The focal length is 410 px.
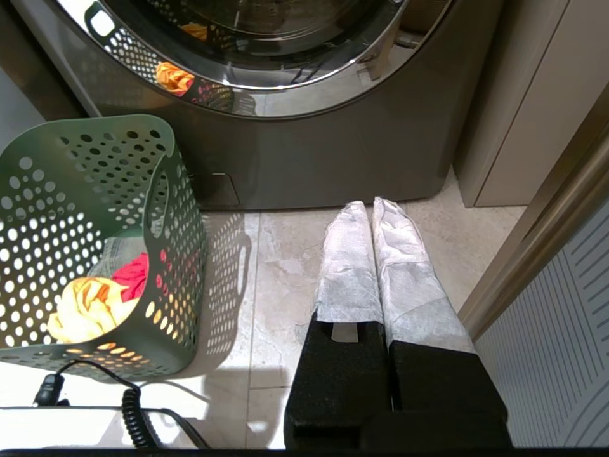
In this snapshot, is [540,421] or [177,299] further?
[177,299]

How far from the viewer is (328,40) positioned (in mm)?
653

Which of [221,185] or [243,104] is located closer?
[243,104]

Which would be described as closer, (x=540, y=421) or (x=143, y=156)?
(x=540, y=421)

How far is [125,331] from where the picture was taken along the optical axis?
54.5 cm

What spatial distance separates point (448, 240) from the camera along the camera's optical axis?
2.872 feet

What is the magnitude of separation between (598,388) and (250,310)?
2.004 ft

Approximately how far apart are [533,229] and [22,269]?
0.746 meters

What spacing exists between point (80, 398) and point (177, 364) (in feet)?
0.617

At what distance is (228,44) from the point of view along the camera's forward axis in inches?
26.09

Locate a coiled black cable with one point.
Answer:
[131,412]

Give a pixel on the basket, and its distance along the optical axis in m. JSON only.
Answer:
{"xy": [55, 191], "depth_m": 0.773}

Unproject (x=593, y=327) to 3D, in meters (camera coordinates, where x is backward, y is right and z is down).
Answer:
(-0.369, 0.277, 0.095)

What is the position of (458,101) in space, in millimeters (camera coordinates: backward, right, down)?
(-675, 264, -217)

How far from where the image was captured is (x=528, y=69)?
23.37 inches

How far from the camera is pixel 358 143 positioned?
75.0cm

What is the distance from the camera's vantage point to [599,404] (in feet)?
1.224

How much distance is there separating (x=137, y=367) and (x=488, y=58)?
0.776 meters

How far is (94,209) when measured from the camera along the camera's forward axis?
2.794ft
